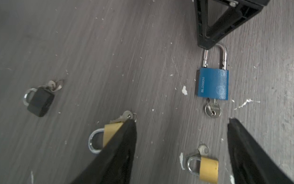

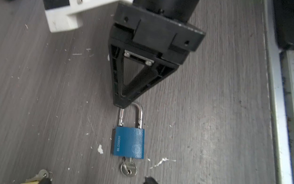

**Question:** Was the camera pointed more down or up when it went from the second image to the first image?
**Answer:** down

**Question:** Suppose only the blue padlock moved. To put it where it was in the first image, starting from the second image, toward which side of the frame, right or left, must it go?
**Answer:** right

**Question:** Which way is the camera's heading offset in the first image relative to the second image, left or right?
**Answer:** left

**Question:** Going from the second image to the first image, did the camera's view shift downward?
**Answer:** yes

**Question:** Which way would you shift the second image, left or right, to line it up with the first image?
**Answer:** right

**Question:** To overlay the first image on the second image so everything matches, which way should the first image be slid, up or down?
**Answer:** down

